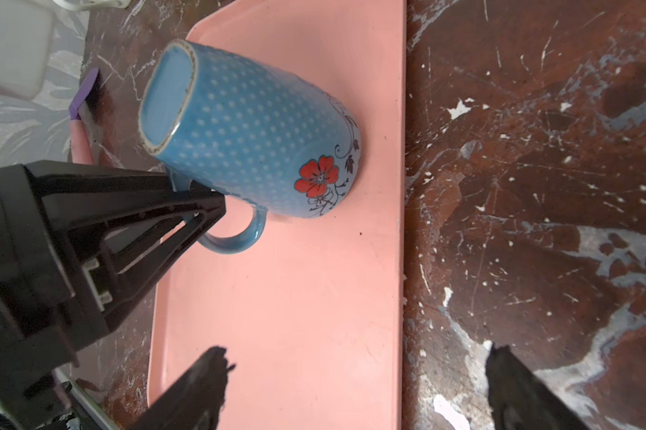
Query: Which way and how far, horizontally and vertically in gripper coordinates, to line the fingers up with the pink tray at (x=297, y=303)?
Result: left by 3.8 centimetres, then down by 9.0 centimetres
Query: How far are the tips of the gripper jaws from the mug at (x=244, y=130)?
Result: ~10.4 centimetres
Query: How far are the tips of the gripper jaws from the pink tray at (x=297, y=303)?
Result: ~14.6 centimetres
